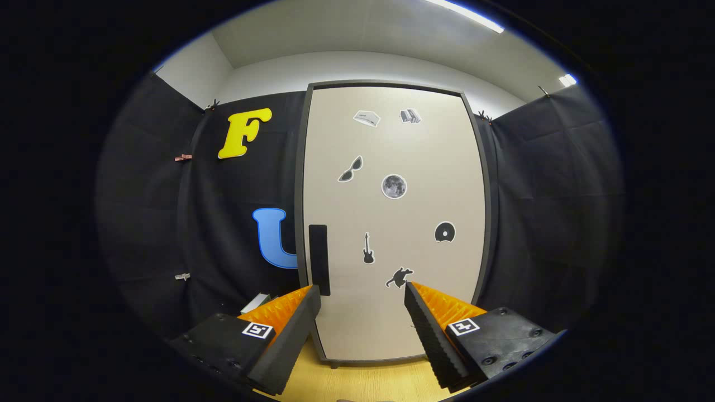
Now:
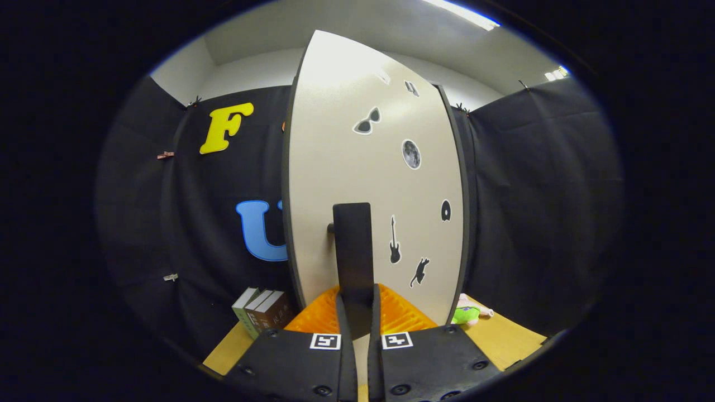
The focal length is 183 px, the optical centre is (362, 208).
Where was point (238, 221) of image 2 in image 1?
[254, 228]
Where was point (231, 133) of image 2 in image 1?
[249, 138]
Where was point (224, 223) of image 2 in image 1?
[241, 228]
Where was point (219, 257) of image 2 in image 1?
[234, 255]
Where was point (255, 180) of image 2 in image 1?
[271, 187]
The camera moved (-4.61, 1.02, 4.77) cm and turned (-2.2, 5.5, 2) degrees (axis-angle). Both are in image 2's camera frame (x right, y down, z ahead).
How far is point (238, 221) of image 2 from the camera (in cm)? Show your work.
In image 1: (254, 228)
Lens distortion: too large to triangulate
Estimated depth ≈ 57.9 cm
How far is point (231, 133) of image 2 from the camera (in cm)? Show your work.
In image 1: (249, 138)
Lens distortion: too large to triangulate
Estimated depth ≈ 57.3 cm
